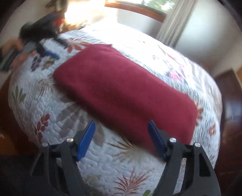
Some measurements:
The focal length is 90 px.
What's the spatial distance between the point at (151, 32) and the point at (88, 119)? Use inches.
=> Somewhere around 76.9 in.
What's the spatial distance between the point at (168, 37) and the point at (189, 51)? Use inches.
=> Somewhere around 18.7 in.
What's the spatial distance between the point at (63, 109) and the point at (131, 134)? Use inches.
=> Somewhere around 7.5 in.
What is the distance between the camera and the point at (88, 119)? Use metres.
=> Depth: 0.215 m.
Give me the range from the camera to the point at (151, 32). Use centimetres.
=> Approximately 143.1 cm.
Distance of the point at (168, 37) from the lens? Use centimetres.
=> Approximately 121.6 cm.
